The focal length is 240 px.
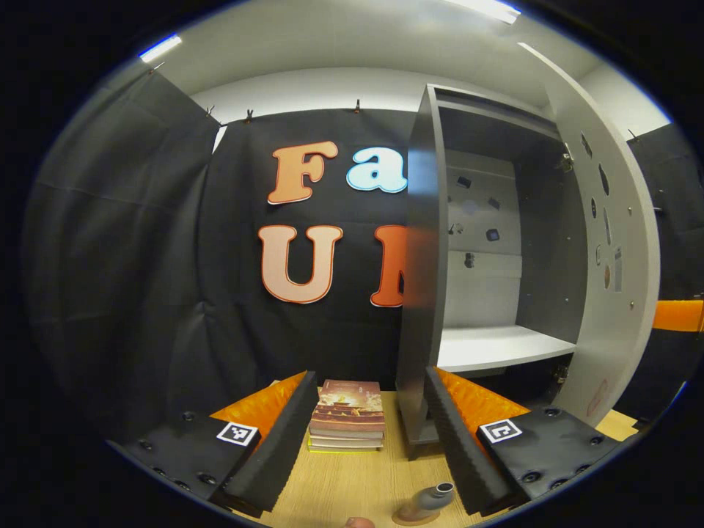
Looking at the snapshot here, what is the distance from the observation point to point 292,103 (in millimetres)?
891

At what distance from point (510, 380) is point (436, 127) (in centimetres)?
76.8

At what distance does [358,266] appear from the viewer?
0.798 m

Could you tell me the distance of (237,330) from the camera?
817 mm

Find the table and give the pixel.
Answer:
(355,485)

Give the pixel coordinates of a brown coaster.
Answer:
[405, 518]

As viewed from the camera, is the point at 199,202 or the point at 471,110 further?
the point at 199,202

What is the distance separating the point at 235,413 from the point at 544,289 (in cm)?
68.5

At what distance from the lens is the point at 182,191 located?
723 mm

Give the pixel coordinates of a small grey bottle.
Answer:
(429, 501)

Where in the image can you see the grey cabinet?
(422,292)

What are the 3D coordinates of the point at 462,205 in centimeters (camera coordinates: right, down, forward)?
(32.5, -19.9, 62.2)

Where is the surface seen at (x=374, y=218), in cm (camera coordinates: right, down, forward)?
(7.8, -18.2, 81.3)

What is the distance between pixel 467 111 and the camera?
1.179 ft

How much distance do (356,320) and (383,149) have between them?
2.484ft

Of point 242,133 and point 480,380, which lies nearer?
point 480,380

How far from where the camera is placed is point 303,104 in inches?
34.96

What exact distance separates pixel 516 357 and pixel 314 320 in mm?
643

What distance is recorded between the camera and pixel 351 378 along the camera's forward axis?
0.778 m

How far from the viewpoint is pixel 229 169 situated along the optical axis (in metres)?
0.845

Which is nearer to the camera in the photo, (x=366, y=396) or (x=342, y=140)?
(x=366, y=396)
